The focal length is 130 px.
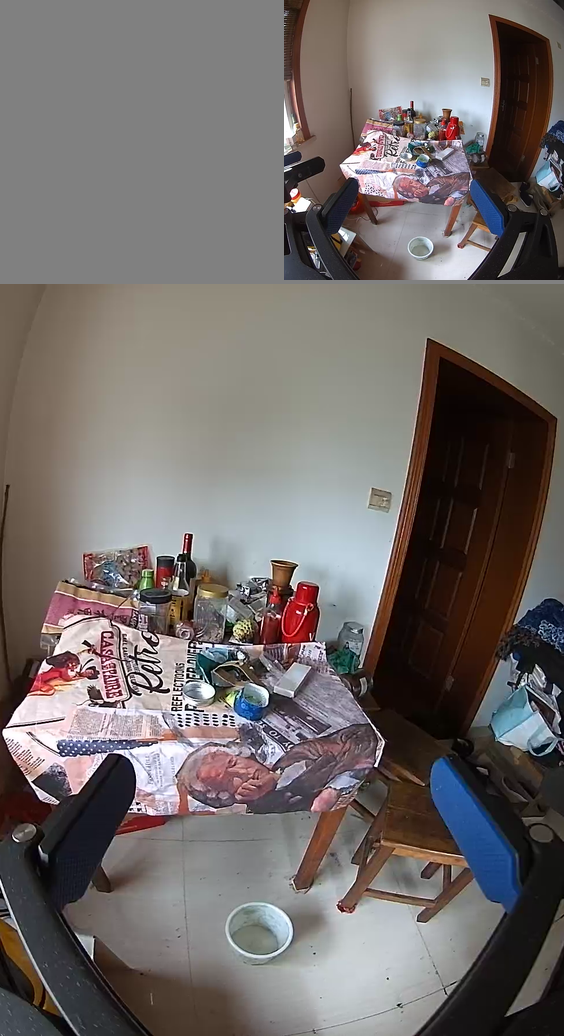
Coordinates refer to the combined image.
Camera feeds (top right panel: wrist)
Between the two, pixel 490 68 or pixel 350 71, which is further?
pixel 350 71

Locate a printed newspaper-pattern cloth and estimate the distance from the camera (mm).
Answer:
[378, 170], 675 mm

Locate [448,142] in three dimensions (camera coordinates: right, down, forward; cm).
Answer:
(18.0, 1.5, 97.4)

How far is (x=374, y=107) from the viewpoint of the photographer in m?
1.29

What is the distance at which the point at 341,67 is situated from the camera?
40.32 inches

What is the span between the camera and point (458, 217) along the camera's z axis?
1.10 m

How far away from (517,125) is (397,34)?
1.95 metres

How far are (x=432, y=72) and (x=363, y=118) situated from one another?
2.837 ft

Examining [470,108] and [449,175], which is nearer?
[449,175]

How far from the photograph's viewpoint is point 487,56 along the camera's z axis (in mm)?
953

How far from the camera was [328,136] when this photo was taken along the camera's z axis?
0.99 meters

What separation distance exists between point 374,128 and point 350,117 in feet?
1.73

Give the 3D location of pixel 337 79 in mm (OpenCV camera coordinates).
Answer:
(-846, -608, 1010)

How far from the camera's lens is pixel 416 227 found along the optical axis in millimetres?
1011

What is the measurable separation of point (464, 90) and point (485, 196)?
120.6 cm

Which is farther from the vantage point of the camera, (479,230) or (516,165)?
(516,165)

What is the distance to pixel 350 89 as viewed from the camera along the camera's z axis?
4.046 feet

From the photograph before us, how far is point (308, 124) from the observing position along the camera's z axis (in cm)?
74.2
